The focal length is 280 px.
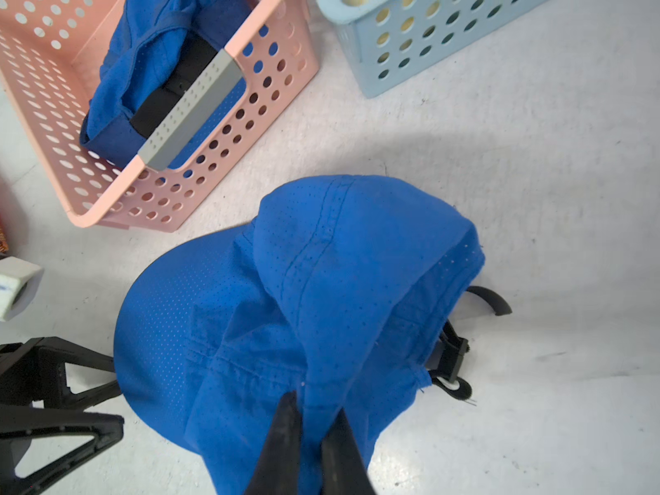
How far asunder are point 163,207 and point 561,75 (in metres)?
0.299

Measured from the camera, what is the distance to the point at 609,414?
0.168 m

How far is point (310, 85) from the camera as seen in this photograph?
24.0 centimetres

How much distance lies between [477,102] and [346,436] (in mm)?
221

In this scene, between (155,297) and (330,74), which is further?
(330,74)

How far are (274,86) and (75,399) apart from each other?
272 millimetres

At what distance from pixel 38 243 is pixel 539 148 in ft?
1.594

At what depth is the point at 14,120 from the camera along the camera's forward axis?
0.334 m

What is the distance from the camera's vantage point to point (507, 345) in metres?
0.183

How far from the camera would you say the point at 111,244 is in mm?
267

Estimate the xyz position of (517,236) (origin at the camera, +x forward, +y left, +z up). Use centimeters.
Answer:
(19.1, -12.1, 0.6)

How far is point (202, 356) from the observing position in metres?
0.185

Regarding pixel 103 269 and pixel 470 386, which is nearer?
pixel 470 386

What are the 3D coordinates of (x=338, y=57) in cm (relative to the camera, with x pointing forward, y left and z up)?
(23.8, -0.6, 15.1)

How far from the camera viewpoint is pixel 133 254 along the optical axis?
259 mm

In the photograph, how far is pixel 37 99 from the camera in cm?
23.0

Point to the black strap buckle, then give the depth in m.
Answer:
(453, 356), 0.176 m
